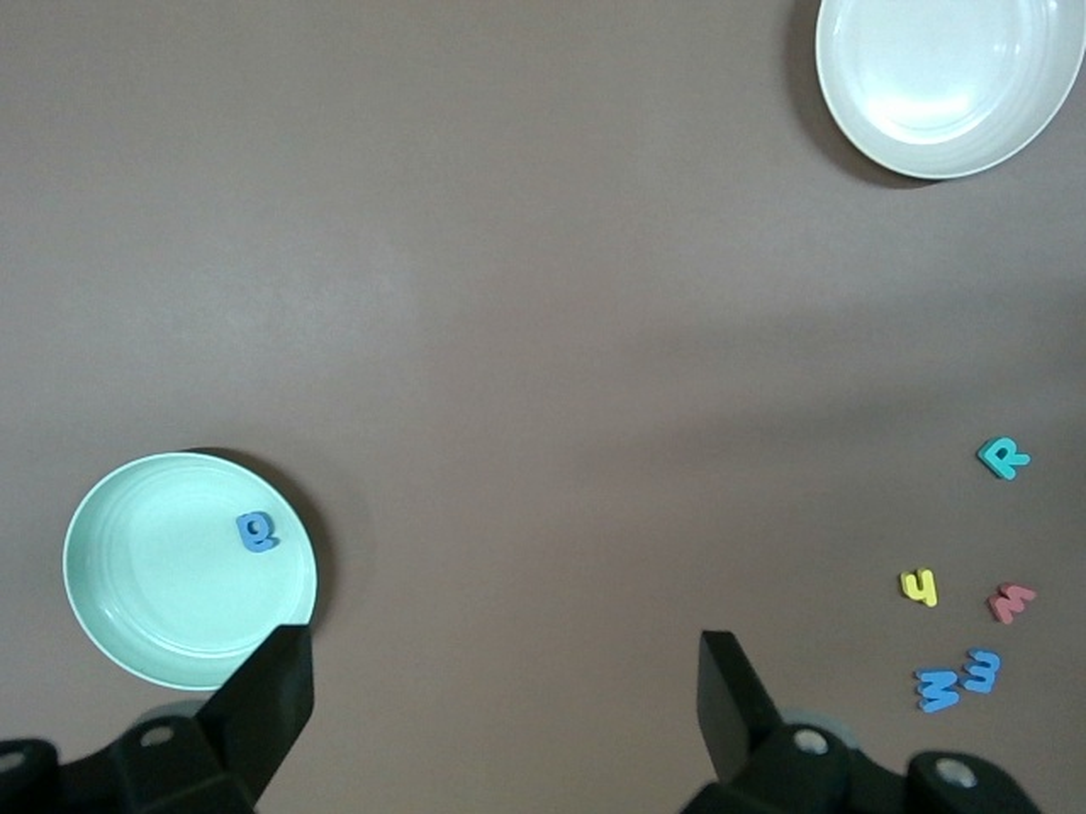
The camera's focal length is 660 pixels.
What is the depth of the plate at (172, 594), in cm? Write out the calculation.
Real size ≈ 19.2 cm
Opposite edges: (88, 635), (280, 496)
Size in pixels = √((280 − 88)² + (635 − 496)²) = 237 px
Depth = focal length × real size / size in pixels = 660 × 19.2 / 237 = 53.5 cm
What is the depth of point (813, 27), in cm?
49.4
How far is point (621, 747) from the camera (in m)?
0.578
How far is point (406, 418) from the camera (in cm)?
53.0
